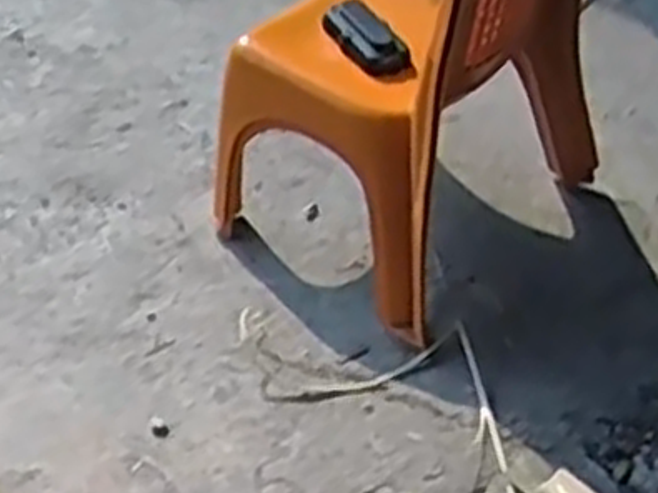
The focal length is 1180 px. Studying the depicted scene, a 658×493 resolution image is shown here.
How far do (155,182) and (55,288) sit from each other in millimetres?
227

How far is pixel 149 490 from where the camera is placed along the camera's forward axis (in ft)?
3.427

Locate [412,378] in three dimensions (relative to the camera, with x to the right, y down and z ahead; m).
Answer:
(0.082, 0.131, 1.165)

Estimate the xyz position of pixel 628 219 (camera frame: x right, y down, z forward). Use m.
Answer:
(0.365, -0.033, 1.434)

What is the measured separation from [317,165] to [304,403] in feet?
1.334

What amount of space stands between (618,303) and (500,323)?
0.165 meters

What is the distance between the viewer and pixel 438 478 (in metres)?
1.057

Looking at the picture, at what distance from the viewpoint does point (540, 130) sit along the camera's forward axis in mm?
1448

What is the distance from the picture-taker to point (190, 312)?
48.48 inches

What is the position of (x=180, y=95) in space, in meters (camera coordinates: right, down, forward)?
(-0.198, -0.202, 1.583)

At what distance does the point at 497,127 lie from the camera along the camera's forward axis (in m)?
1.503

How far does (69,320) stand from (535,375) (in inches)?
18.71

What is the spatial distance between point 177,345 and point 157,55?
0.626 metres

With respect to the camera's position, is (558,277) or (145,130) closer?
(558,277)

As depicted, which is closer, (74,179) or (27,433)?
(27,433)

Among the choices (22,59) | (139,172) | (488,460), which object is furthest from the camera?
(22,59)

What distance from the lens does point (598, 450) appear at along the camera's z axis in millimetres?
1103

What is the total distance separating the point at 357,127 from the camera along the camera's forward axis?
1160mm

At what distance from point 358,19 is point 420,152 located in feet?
0.696

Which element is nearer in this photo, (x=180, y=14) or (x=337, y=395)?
(x=337, y=395)

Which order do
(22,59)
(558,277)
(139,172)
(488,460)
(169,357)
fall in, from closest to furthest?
(488,460) < (169,357) < (558,277) < (139,172) < (22,59)

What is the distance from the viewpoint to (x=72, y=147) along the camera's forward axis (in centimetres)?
147.7

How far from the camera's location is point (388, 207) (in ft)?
3.810
